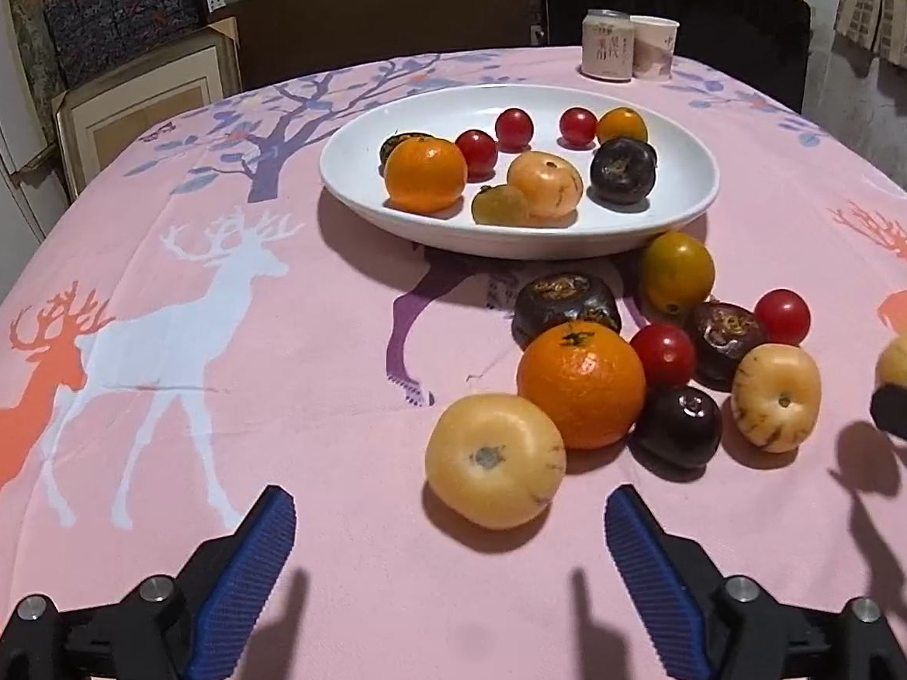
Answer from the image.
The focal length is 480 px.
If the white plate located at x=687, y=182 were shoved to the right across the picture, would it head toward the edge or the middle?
the edge

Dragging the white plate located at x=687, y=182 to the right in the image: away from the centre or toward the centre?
away from the centre

